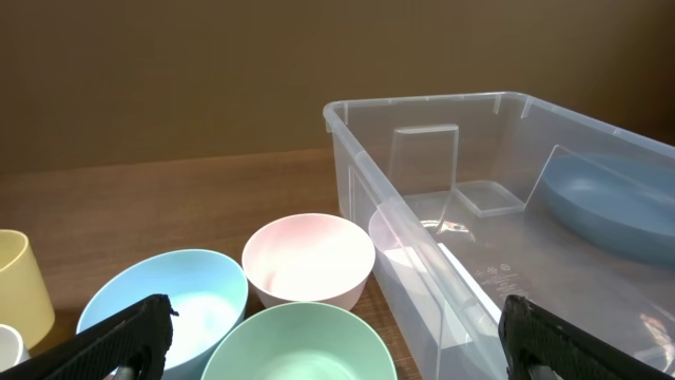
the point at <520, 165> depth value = 0.458 m
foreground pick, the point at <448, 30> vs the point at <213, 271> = the point at <213, 271>
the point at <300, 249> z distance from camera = 0.359 m
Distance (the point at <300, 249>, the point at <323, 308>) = 0.115 m
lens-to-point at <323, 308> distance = 0.251 m
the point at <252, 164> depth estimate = 0.571 m
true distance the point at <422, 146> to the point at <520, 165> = 0.137 m
